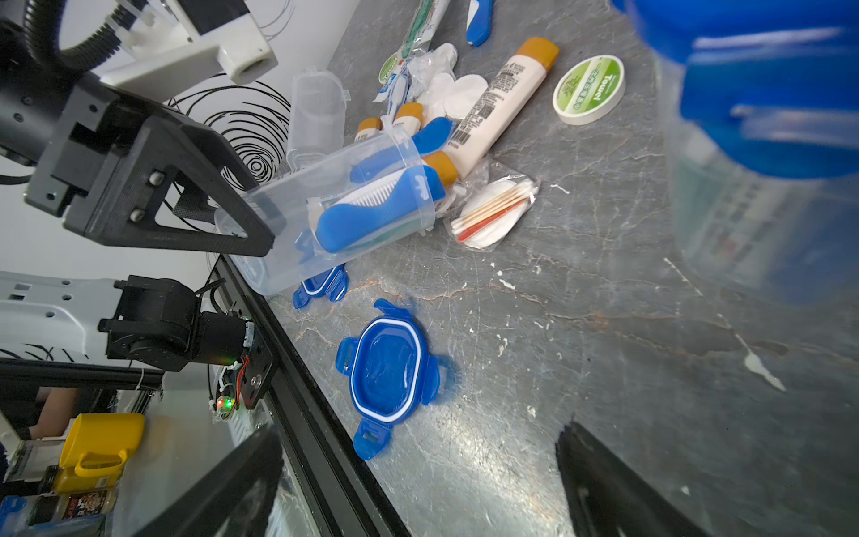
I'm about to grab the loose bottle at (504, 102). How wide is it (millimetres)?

Around 33mm across.

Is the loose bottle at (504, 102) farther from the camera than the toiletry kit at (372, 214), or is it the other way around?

The loose bottle, by depth.

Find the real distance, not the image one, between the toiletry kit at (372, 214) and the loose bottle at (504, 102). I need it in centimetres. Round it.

Approximately 14cm.

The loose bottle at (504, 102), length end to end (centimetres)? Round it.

12cm.

